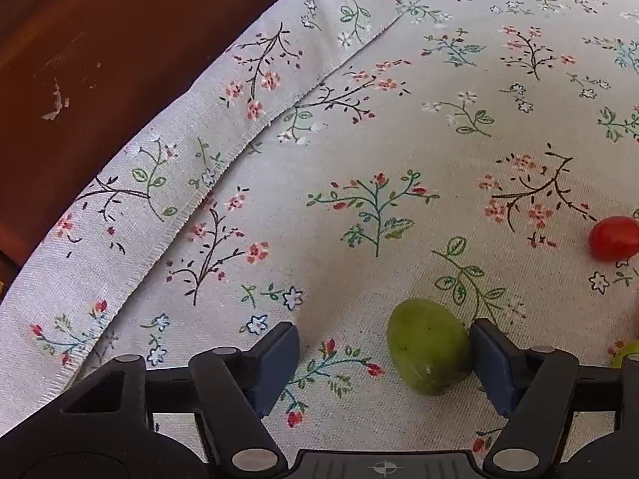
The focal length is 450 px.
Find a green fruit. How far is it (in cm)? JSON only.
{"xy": [429, 354], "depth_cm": 14.4}
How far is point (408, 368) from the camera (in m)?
0.15
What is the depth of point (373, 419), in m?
0.15
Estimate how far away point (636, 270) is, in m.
0.18
